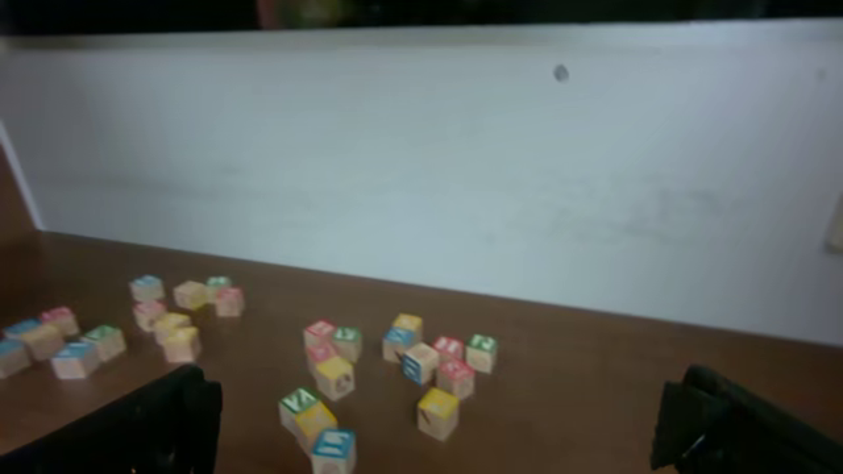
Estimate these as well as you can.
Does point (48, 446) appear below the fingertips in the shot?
yes
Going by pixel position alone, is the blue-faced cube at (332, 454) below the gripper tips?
yes
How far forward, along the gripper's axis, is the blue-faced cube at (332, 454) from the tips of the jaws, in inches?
approx. 7.1 in
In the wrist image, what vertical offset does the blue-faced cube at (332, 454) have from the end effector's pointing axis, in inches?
down by 9.8 in
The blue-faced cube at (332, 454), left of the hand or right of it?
left
